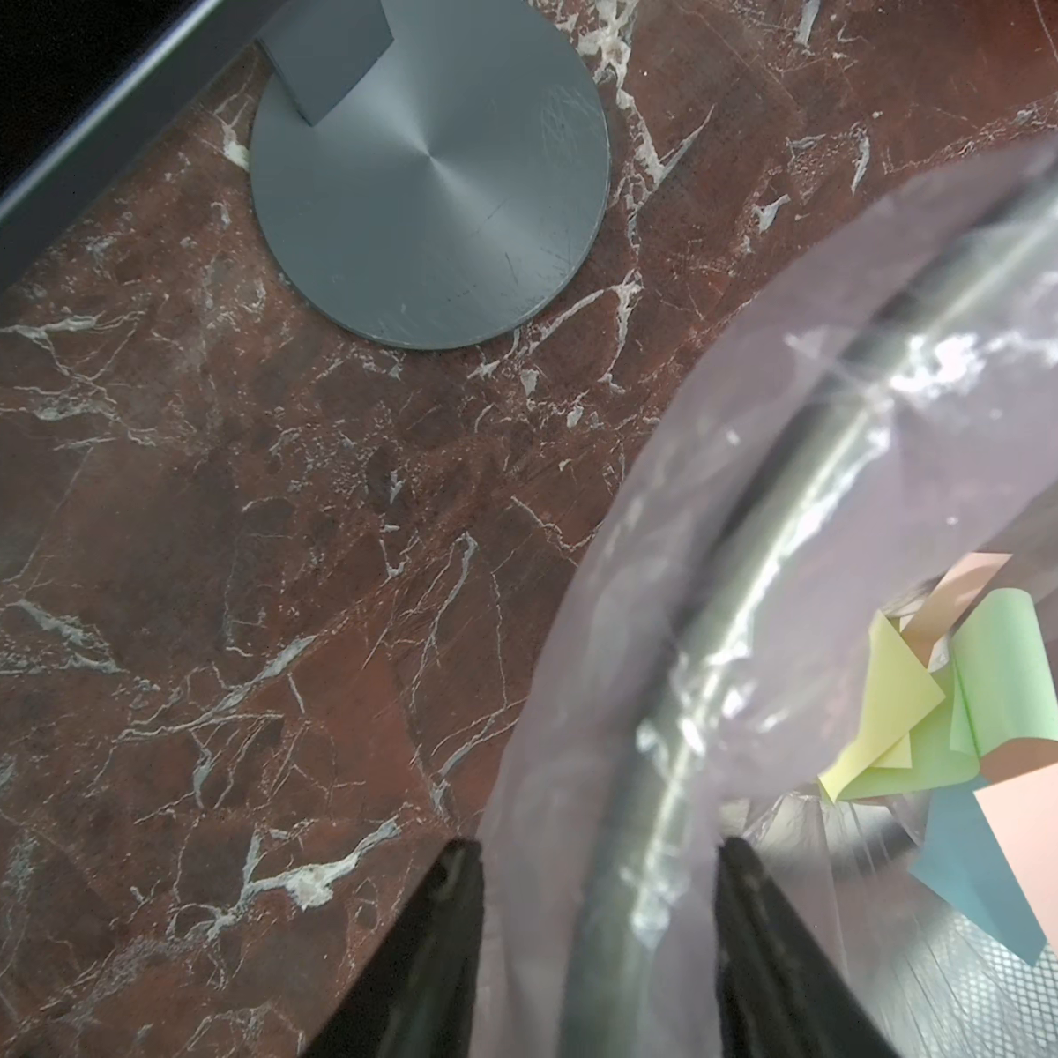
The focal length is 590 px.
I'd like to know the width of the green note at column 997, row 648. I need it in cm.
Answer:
3.3
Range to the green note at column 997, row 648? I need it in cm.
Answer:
21.9
